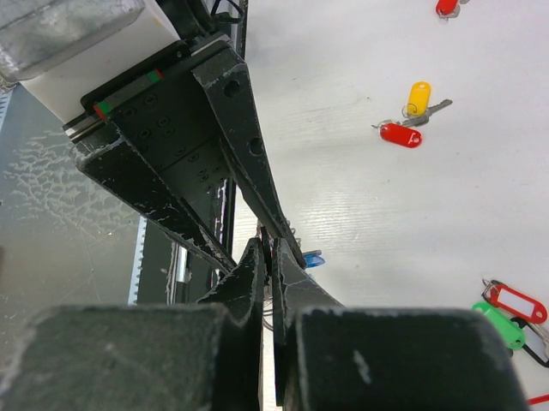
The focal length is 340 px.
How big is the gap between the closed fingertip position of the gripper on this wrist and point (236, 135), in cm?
5.2

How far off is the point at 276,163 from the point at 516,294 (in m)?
0.293

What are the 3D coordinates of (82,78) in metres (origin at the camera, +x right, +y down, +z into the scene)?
(-0.069, -0.046, 0.119)

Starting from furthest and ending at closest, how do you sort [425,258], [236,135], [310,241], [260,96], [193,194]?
[260,96] > [310,241] > [425,258] > [193,194] > [236,135]

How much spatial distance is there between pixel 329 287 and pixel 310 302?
11.98 inches

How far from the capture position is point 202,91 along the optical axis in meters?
0.147

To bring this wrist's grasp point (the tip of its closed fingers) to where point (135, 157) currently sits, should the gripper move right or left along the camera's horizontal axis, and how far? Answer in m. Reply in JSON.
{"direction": "left", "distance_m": 0.054}

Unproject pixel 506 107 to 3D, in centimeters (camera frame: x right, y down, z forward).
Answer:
(26.3, -11.2, 37.5)

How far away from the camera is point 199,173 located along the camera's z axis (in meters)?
0.194

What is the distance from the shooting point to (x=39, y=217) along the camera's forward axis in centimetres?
52.0

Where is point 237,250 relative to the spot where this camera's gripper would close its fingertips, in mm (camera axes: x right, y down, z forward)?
(-44, 38, 266)

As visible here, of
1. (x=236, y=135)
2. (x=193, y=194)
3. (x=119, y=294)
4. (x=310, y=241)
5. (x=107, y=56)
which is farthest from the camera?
(x=119, y=294)

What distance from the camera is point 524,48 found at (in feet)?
1.277

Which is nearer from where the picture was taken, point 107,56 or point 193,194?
point 107,56

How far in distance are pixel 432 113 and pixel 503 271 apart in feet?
0.629

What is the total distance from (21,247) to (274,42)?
1.633ft

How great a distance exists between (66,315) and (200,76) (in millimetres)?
118

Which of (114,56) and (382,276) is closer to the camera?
(114,56)

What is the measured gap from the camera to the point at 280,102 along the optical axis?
1.515 feet

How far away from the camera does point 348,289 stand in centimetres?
36.5

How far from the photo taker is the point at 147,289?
0.430m

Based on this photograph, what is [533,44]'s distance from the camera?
0.388 meters

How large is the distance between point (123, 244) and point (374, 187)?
0.342 metres

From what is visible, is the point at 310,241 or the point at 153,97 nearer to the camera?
the point at 153,97

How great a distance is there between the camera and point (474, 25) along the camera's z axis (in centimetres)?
41.6

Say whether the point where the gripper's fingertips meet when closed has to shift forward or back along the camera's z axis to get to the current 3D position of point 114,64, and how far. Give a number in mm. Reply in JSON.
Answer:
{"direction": "back", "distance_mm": 27}

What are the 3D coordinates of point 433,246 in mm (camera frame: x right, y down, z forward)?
(169, 42, 354)
